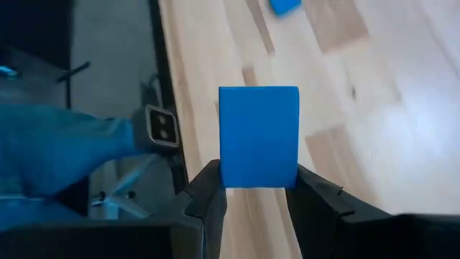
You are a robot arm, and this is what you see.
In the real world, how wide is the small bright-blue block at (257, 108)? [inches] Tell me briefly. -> Maybe 1.1 in.
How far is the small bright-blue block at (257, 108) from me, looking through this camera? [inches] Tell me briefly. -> About 3.4 in.
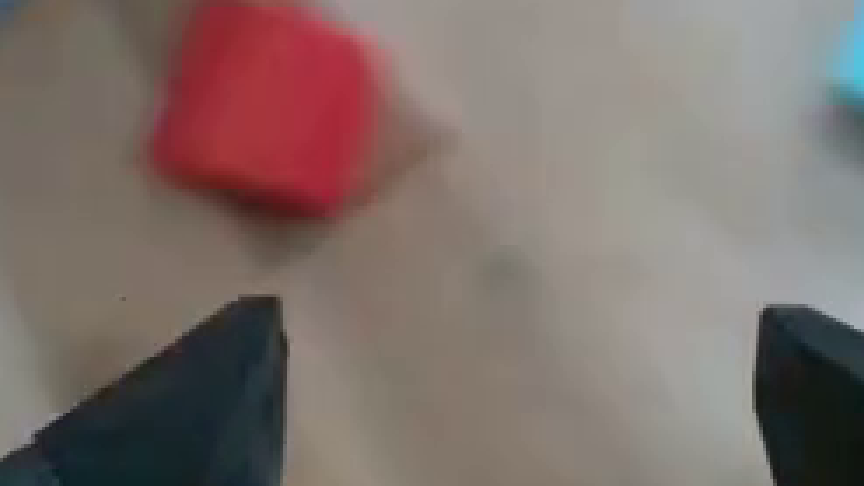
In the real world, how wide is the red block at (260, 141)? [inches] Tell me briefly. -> Maybe 1.4 in.
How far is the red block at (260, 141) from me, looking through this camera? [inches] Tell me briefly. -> About 7.4 in.
